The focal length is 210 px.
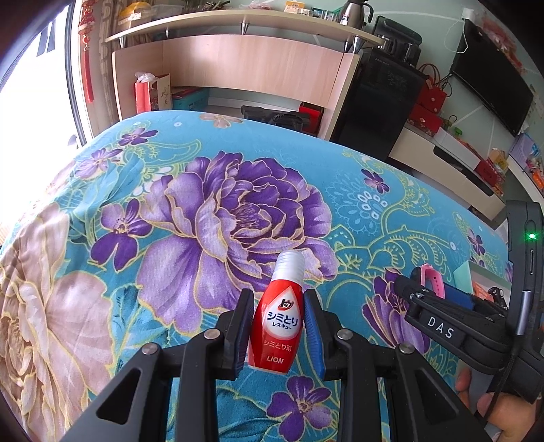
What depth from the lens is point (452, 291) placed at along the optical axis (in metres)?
0.166

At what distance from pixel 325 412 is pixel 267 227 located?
0.160 meters

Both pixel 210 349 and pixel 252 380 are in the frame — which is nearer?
pixel 210 349

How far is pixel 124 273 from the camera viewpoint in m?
0.134

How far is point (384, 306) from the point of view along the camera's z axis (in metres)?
0.163

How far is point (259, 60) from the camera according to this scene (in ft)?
2.925

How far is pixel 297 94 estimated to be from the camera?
1043 millimetres

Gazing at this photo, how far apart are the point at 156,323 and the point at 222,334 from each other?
0.079m

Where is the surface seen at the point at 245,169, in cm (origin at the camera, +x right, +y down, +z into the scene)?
(-3.5, -8.1, 22.9)

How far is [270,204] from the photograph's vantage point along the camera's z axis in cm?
20.5

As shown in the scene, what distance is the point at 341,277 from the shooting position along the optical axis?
17.2cm

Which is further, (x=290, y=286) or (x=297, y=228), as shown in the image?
(x=297, y=228)

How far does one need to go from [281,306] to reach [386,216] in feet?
0.630

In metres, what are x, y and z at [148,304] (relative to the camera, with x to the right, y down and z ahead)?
(-0.093, 0.047, 0.126)

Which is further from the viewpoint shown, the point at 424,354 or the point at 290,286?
the point at 424,354

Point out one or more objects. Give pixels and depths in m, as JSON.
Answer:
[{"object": "small red stain-remover bottle", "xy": [277, 318], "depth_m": 0.096}, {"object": "light wooden desk", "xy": [238, 61], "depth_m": 0.907}, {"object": "black cabinet", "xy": [377, 99], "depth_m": 0.812}, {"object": "floral bedspread", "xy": [211, 204], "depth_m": 0.190}]

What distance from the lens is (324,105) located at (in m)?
1.071

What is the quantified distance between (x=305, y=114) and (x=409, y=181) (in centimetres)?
107.1
